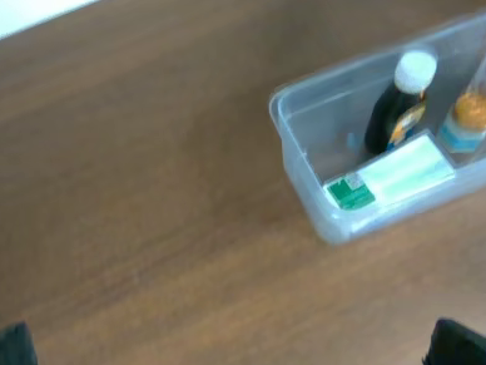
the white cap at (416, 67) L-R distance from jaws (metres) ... 0.150 to the right
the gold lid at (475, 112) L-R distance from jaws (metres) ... 0.227 to the right
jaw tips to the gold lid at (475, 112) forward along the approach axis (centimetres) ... 30.9
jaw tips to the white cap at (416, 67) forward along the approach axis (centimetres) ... 28.0
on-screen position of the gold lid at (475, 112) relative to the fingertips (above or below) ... above
